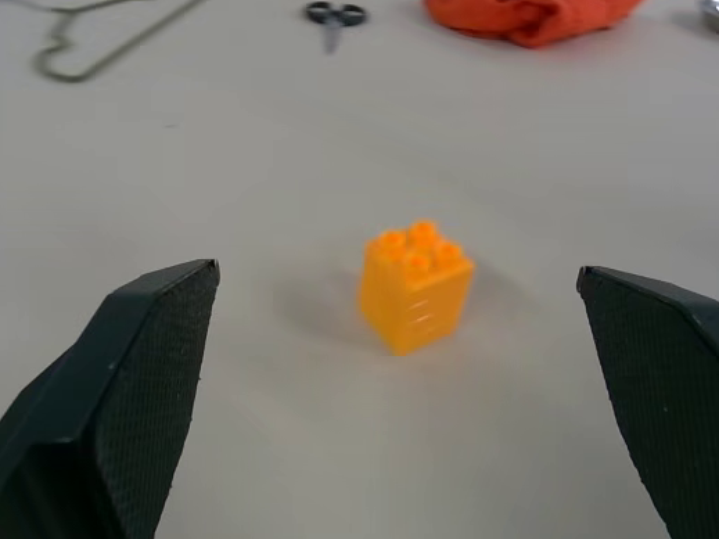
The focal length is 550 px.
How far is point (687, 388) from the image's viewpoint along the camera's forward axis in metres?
0.072

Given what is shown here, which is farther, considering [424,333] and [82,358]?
[424,333]

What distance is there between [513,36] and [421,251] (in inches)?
16.49

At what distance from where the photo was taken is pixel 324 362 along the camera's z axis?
0.689 ft

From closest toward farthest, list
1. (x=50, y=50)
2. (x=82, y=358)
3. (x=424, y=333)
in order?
(x=82, y=358), (x=424, y=333), (x=50, y=50)

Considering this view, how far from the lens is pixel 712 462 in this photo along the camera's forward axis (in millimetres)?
67

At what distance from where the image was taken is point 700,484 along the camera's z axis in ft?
0.225

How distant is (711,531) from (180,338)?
75mm

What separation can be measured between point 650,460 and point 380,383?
13.2 centimetres

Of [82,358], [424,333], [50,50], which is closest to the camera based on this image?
[82,358]

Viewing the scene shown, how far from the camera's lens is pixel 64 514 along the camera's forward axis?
5.9 centimetres

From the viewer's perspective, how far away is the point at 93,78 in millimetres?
401

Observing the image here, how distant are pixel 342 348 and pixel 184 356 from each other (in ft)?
0.441

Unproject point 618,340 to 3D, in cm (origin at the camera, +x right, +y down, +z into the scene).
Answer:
(4.3, 1.2, 9.0)

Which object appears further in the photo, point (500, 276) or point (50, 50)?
point (50, 50)

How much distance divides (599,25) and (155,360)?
23.30 inches

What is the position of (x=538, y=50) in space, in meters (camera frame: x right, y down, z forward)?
(0.178, -0.218, 0.532)

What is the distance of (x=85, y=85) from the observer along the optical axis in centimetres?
38.9

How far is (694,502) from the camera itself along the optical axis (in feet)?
0.228

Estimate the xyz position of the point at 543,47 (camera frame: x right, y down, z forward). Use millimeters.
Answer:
(185, -223, 537)

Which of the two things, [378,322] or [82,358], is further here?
[378,322]

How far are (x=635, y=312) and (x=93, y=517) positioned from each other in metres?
0.080

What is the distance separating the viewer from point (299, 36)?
51.1 cm
